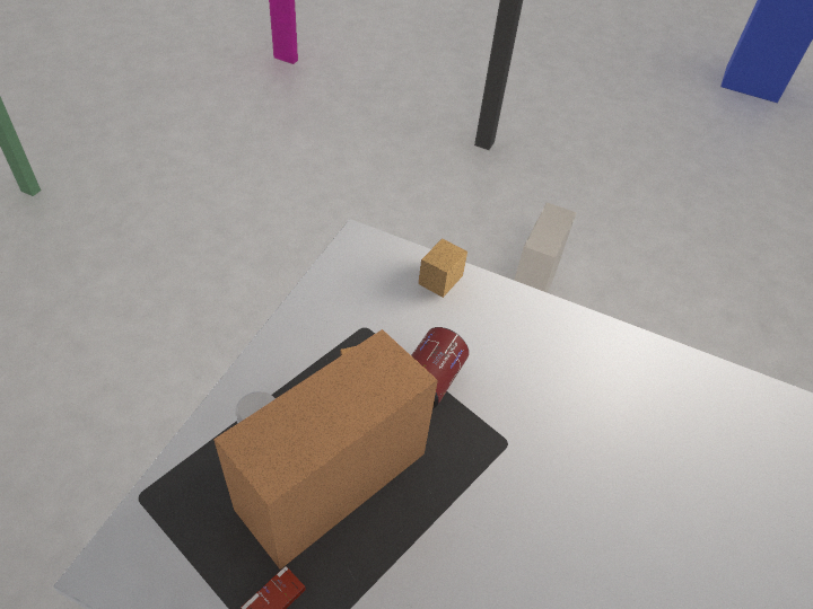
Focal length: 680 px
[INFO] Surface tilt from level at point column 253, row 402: 0°
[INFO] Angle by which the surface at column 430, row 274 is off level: 90°
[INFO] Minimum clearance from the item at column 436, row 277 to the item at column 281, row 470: 25 centimetres
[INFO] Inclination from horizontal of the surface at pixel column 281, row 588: 0°
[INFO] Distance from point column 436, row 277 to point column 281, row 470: 50 centimetres
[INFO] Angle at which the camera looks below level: 49°
